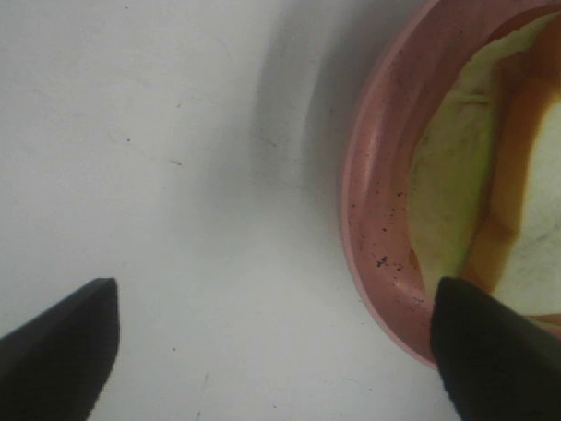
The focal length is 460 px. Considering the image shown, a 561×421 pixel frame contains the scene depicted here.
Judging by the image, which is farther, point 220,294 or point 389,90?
point 220,294

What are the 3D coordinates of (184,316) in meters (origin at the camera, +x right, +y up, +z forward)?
(-0.049, -0.053, 0.236)

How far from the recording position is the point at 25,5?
7.17 inches

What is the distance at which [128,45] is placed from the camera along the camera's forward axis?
0.632 feet

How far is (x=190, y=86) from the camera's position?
201 millimetres

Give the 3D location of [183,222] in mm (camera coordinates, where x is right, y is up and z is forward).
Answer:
(-47, -6, 221)

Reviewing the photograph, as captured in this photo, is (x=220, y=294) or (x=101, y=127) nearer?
(x=101, y=127)

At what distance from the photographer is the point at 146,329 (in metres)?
0.235

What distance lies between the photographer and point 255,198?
0.223m

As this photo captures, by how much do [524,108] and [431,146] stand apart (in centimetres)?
4.0

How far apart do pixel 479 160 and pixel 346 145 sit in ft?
0.186

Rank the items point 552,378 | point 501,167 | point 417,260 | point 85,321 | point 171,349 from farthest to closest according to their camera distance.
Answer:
point 171,349, point 417,260, point 501,167, point 85,321, point 552,378

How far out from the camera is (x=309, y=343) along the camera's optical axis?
0.253 metres

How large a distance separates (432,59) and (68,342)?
0.602 feet

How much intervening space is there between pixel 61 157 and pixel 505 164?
0.612ft

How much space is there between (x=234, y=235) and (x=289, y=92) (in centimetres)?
7.4

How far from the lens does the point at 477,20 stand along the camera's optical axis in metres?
0.204

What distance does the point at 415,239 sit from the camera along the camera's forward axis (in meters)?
0.217

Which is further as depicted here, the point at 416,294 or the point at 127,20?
the point at 416,294

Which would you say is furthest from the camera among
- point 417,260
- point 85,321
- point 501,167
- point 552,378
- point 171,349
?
point 171,349

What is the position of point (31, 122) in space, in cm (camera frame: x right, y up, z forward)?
(-10.6, 3.8, 19.6)

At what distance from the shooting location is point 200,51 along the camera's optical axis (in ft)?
0.648

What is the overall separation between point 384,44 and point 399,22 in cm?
1.1
